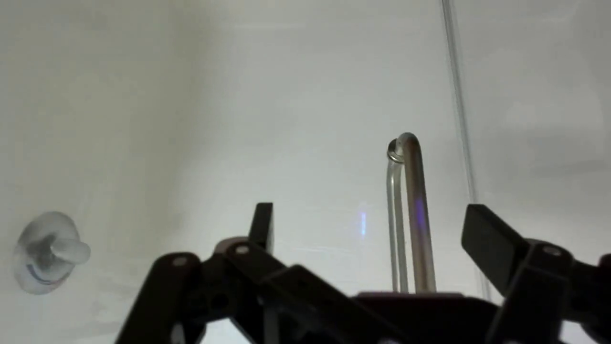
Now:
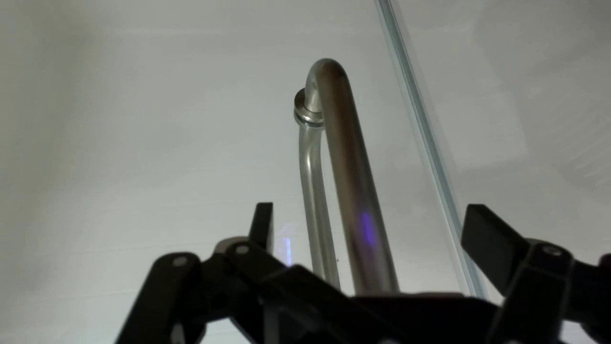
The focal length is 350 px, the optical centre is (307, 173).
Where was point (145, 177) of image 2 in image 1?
[253, 152]
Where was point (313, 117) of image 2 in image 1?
[397, 158]
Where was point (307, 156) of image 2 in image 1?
[392, 177]
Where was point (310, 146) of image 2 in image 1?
[394, 172]
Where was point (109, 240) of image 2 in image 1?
[227, 197]
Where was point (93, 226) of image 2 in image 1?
[216, 185]
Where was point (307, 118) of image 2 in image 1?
[394, 158]
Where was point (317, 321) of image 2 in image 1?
on the gripper
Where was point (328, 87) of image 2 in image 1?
[409, 154]
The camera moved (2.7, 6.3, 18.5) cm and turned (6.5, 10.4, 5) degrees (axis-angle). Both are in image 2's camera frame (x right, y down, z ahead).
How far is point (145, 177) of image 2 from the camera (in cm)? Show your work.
Match in image 1: (253, 152)
Lens distortion: small
Corrected for the turn = (253, 152) rotated by (-6.5, -10.4, -5) degrees = (185, 200)
Parallax in x = 185 - 145 = 40 px
Pixels from centre = 185 - 307 = -122 px
Depth = (focal length × move right - pixels from centre × move ahead) / parallax = (350 × 2.7 - (-122) × 18.5) / 40 = (945 - (-2257)) / 40 = 3202 / 40 = 80.0 cm
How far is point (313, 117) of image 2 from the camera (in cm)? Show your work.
Match in image 1: (397, 158)
Lens distortion: small
Corrected for the turn = (397, 158) rotated by (-6.5, -10.4, -5) degrees = (332, 193)
Parallax in y = 193 - 117 = 76 px
Pixels from centre = 193 - 173 = 20 px
Depth = (focal length × move down - pixels from centre × move ahead) / parallax = (350 × 6.3 - 20 × 18.5) / 76 = (2205 - 370) / 76 = 1835 / 76 = 24.1 cm
